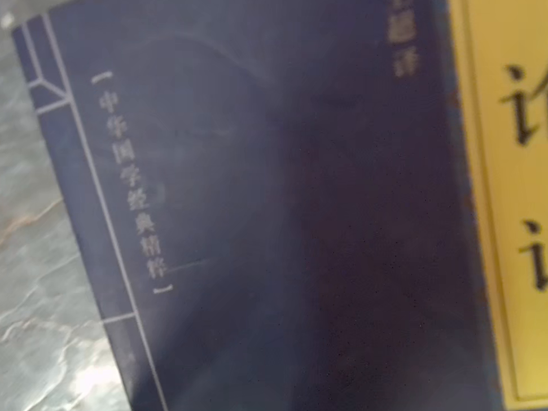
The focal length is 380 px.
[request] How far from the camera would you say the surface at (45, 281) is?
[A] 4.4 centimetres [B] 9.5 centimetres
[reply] B
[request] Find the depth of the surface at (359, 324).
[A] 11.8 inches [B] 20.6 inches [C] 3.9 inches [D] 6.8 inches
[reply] C
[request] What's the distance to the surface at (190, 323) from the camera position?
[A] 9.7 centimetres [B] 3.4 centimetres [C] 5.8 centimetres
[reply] A
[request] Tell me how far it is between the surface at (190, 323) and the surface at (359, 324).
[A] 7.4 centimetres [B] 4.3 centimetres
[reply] B
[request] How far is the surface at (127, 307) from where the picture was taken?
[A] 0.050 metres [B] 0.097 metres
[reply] B
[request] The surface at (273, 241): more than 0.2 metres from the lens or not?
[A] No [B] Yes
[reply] A
